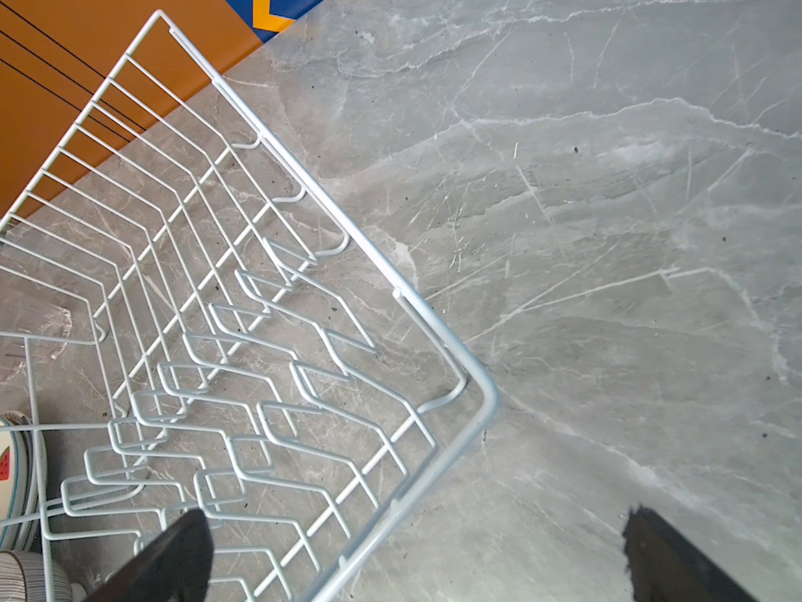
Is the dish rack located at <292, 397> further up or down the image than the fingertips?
up
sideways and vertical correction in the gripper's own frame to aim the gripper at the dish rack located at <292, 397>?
left 3.6 inches and down 4.9 inches
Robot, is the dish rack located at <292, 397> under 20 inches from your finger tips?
yes
